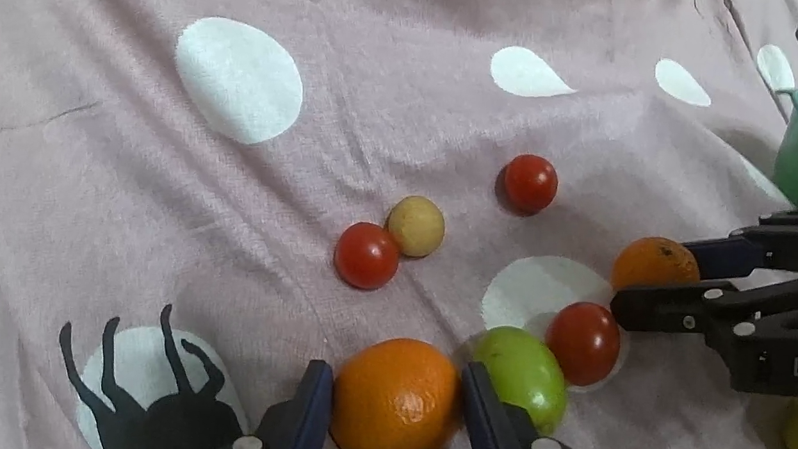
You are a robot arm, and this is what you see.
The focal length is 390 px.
Input: If the arm was aimed at the tan fruit at (x=415, y=226) but stopped at the red tomato at (x=584, y=343), on which side of its target did it miss, left or right?
[A] left
[B] right
Output: B
Input: Suppose one were moved onto the camera's line of sight to the other, both keeping their distances. Which of the tan fruit at (x=415, y=226) or the green fruit at (x=523, y=385) would be blocked?
[A] the tan fruit
[B] the green fruit
Output: A
